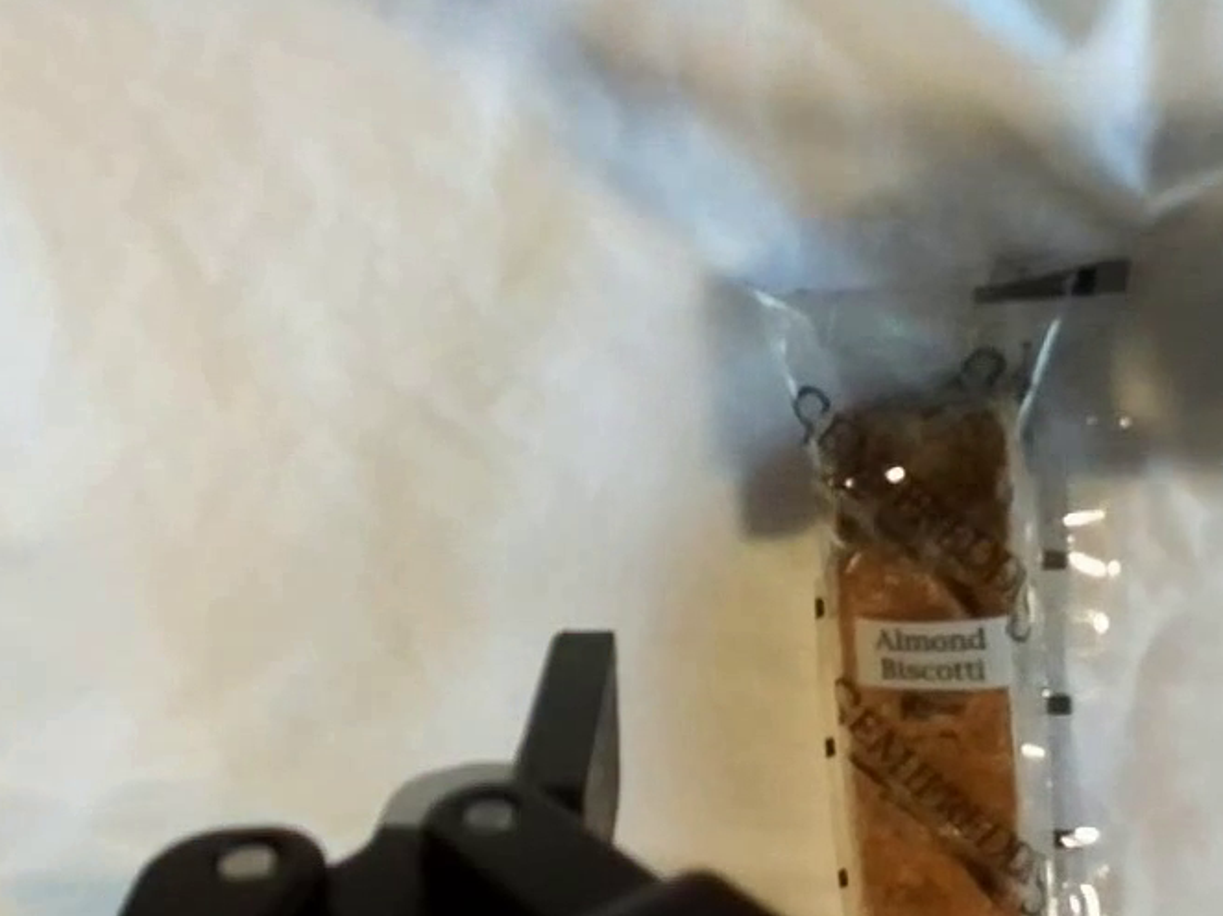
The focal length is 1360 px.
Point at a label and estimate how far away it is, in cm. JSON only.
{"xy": [952, 652], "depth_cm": 17.9}
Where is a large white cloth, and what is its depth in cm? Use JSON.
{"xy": [327, 141], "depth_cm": 17.4}
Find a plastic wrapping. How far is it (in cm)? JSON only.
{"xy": [911, 362], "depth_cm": 18.2}
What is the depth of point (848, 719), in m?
0.189
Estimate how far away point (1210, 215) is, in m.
0.167
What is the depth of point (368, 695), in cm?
20.7
